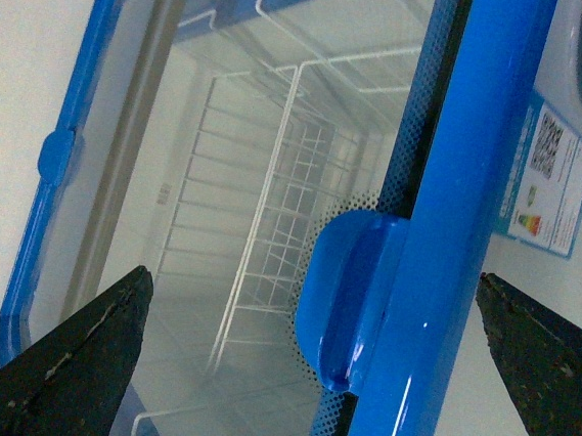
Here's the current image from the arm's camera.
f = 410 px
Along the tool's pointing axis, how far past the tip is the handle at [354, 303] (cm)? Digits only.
4.9
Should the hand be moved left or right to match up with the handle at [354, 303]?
right
